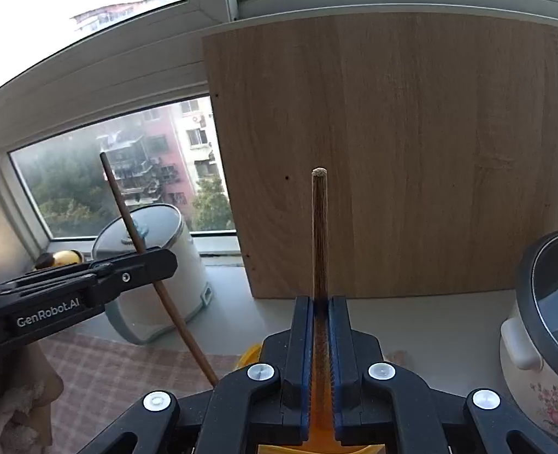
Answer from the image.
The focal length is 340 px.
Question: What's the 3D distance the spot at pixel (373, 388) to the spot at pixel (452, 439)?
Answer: 2.4 cm

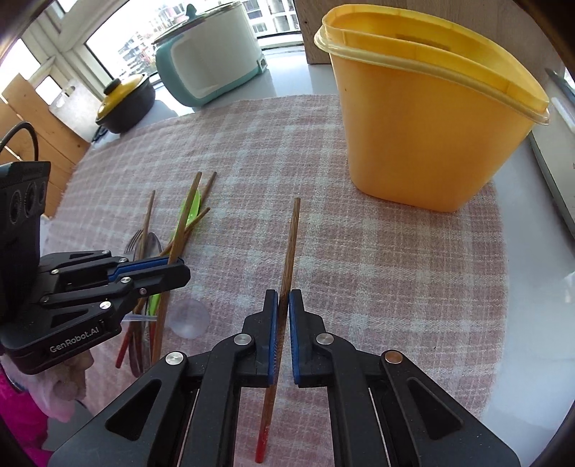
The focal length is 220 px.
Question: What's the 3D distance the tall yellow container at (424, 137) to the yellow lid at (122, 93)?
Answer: 53.4 cm

